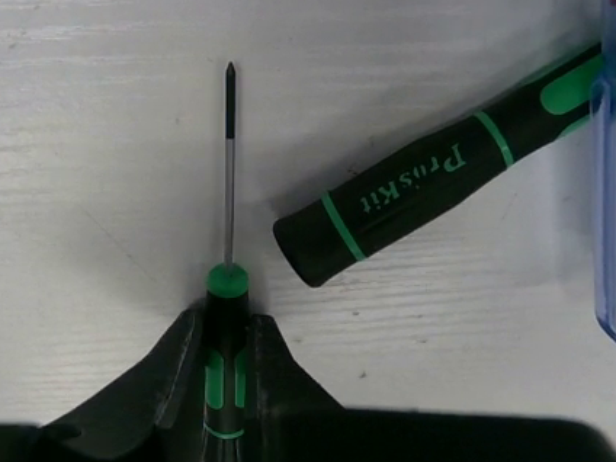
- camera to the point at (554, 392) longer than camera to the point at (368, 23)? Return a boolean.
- True
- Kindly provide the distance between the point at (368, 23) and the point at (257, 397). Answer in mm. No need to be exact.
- 71 mm
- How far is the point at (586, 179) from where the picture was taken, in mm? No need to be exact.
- 137 mm
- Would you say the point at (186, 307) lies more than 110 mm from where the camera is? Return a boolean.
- True
